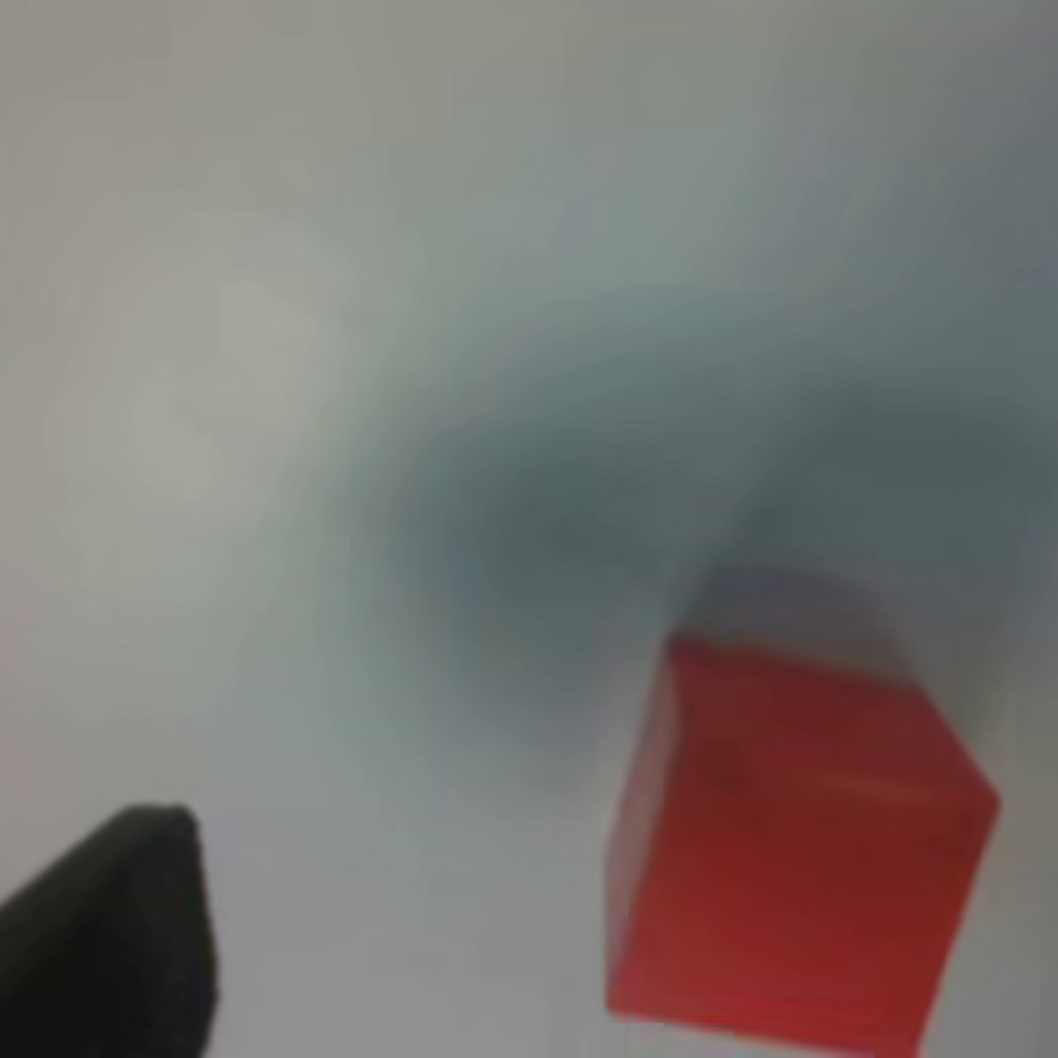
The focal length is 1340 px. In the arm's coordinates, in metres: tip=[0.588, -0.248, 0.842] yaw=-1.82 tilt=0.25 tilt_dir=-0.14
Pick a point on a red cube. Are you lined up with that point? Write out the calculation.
Red cube: at (805, 871)
Going straight down, the gripper lands at: (611, 658)
Gap right in the image ≈ 0.023 m
Gap up in the image ≈ -0.016 m
Image right, in the arm's axes = (cos(yaw), sin(yaw)) = (cos(-1.82), sin(-1.82)) = (-0.247, -0.969)
Image up, in the arm's axes = (-sin(yaw), cos(yaw)) = (0.969, -0.247)
Move = gap right × image right + gap up × image up = 0.023 × (-0.247, -0.969) + (-0.016) × (0.969, -0.247) = (-0.021, -0.018) m
New position = tip + move = (0.588, -0.248) + (-0.021, -0.018) = (0.567, -0.266) m
Distance to move = √((-0.021)² + (-0.018)²) = 0.028 m
Lined up (within 0.02 m)? 0.028 ≥ 0.02, so no
